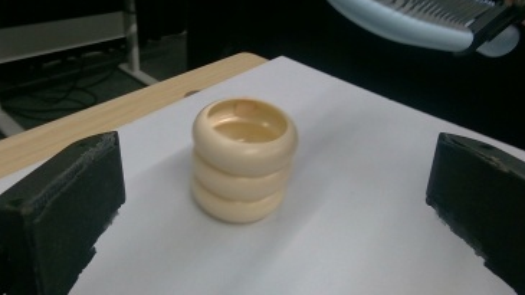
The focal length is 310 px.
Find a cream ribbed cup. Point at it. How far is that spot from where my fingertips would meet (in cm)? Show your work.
Where the fingertips would meet: pixel (274, 143), depth ≈ 11.4 cm
Cream ribbed cup: pixel (243, 131), depth ≈ 34.7 cm
Ahead = object depth − fingertip depth = 34.7 − 11.4 = 23.3 cm
Right of the fingertips ≈ -1.4 cm
Down from the fingertips ≈ 0.3 cm
Distance = √(ahead² + right² + down²) = √(23.3² + (-1.4)² + 0.3²) = 23.3 cm
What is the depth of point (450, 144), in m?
0.082
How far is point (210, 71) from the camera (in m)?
0.645
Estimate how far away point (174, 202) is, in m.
0.332
